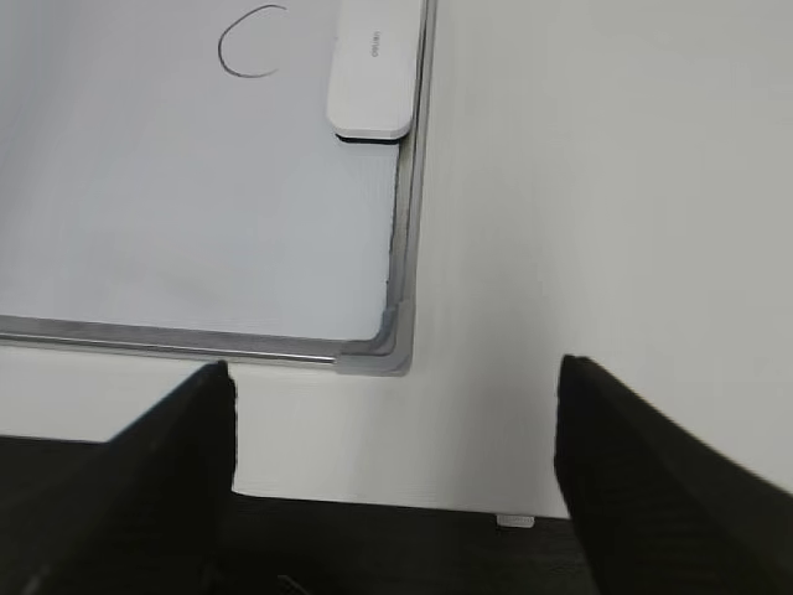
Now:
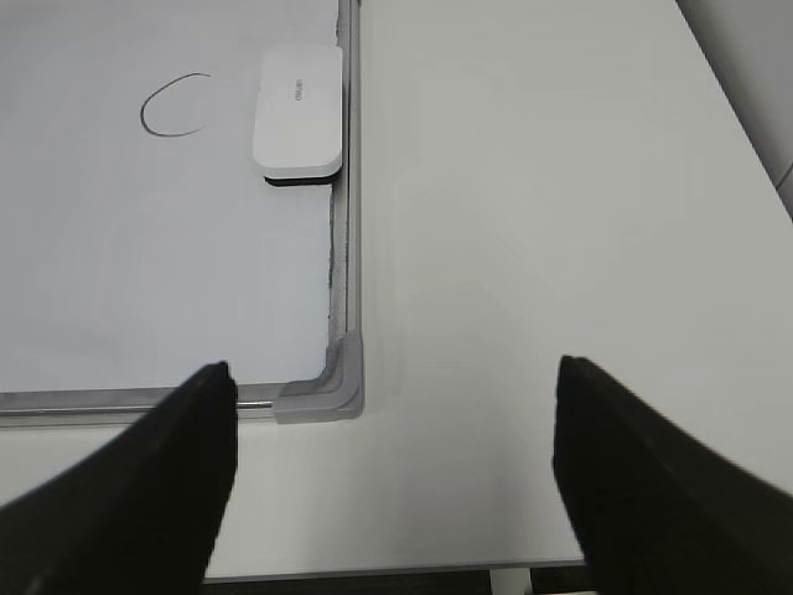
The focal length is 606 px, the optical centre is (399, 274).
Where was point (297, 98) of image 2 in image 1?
[374, 54]
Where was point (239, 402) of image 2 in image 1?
[305, 354]
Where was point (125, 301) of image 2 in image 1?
[206, 246]
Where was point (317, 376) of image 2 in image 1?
[373, 337]
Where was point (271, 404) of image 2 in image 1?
[333, 360]
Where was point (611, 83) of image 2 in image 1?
[692, 54]
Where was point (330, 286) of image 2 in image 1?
[390, 252]
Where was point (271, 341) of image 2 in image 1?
[335, 299]
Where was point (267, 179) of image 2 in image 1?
[337, 135]
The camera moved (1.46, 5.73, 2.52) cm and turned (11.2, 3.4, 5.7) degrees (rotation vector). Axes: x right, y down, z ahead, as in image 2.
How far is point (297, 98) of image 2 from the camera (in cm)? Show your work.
In image 1: (374, 54)
Lens distortion: small
With the camera's turn undone = (374, 54) rotated by (-11.2, -3.4, -5.7) degrees = (325, 185)
Disparity in y = 185 - 98 = 87 px
Pixels from centre = 185 - 274 = -89 px
Depth = (focal length * move down - pixels from centre * move ahead) / disparity = (606 * 5.73 - (-89) * 2.52) / 87 = (3472.38 - (-224.28)) / 87 = 3696.66 / 87 = 42.5 cm
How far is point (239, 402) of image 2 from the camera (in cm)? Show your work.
In image 1: (305, 354)
Lens distortion: small
With the camera's turn undone = (305, 354) rotated by (-11.2, -3.4, -5.7) degrees = (277, 492)
Disparity in y = 492 - 402 = 90 px
Pixels from centre = 492 - 274 = 218 px
Depth = (focal length * move down - pixels from centre * move ahead) / disparity = (606 * 5.73 - 218 * 2.52) / 90 = (3472.38 - 549.36) / 90 = 2923.02 / 90 = 32.5 cm
